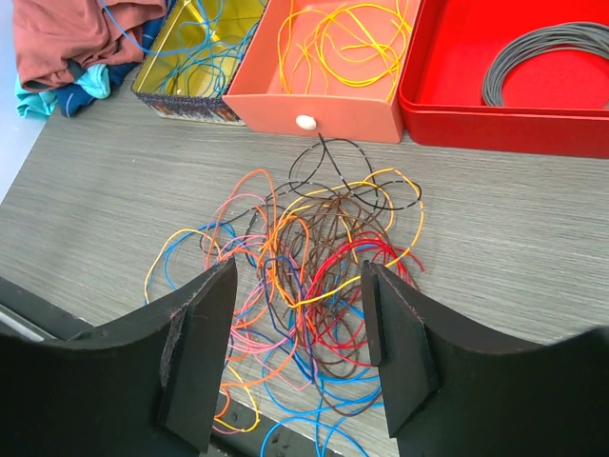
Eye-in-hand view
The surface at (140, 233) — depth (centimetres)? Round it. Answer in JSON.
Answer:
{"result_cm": 47}
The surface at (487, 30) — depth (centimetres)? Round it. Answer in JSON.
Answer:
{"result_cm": 37}
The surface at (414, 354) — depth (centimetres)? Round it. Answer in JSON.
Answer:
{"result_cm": 9}
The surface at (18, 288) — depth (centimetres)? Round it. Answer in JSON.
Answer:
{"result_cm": 52}
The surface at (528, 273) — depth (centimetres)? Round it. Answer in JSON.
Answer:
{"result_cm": 29}
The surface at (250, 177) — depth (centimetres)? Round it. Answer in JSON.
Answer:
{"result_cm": 43}
